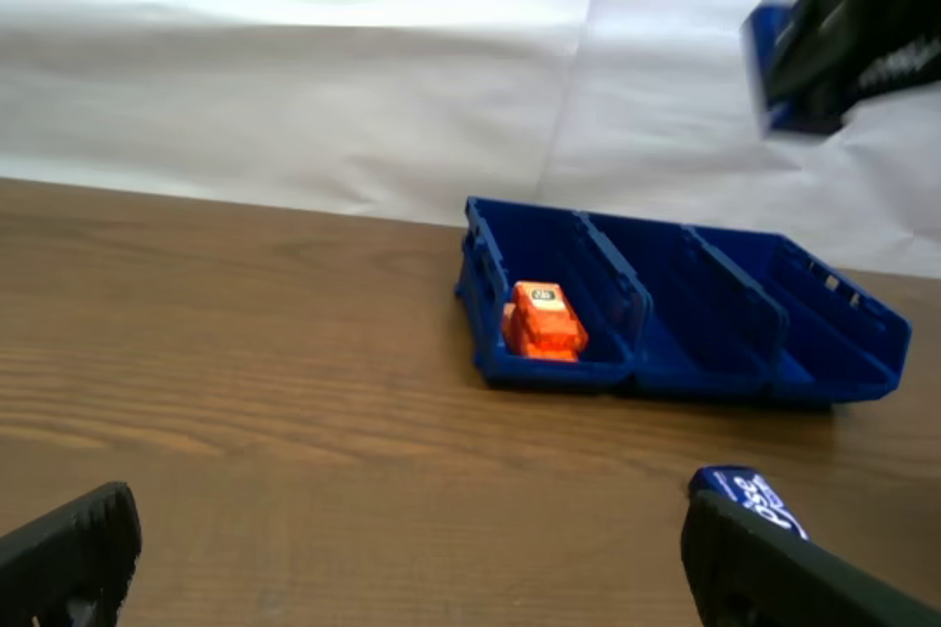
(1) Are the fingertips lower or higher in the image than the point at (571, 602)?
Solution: In the image, the fingertips appear higher than the point at (571, 602).
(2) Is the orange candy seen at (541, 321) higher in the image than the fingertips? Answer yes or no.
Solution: Yes.
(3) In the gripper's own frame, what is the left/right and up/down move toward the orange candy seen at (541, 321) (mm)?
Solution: You'd move 79 mm to the right and 102 mm down.
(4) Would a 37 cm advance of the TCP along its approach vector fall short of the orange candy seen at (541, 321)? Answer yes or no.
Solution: no
